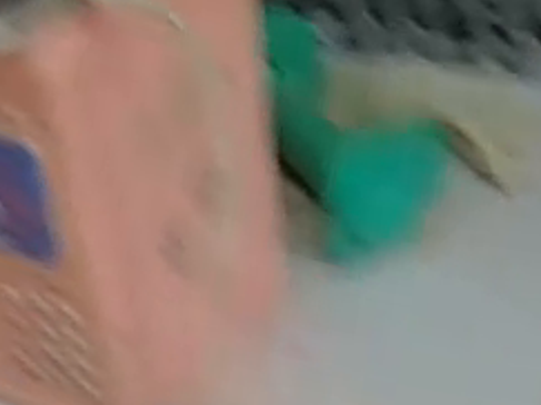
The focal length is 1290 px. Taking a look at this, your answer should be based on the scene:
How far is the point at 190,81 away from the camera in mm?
469

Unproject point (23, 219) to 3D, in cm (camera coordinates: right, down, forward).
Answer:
(-8.7, 0.6, 44.8)

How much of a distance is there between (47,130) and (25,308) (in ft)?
0.29

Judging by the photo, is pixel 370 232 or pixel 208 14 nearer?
pixel 208 14

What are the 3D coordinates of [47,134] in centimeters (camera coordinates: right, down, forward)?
(-7.3, -2.2, 42.0)

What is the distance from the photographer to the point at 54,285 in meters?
0.46

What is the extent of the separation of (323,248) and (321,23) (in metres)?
0.22

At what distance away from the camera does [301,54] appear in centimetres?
70.1

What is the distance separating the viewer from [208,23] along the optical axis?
1.558 ft

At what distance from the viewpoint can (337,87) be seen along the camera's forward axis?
67.4 centimetres

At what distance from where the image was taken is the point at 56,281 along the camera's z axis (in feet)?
1.52

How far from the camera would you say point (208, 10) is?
0.47 meters

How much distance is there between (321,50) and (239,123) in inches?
8.45

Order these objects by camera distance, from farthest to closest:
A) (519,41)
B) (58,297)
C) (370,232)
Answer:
(519,41), (370,232), (58,297)

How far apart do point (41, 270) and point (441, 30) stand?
0.33m

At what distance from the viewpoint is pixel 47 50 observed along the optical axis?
406 mm

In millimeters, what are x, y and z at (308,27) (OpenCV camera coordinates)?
(20, -97, 738)

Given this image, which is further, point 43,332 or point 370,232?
point 370,232

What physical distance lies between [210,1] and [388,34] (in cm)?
28.0

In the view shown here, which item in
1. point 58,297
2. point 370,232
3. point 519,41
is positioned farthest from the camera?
point 519,41

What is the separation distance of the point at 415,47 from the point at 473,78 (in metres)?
0.04

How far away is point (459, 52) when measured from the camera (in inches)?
28.26
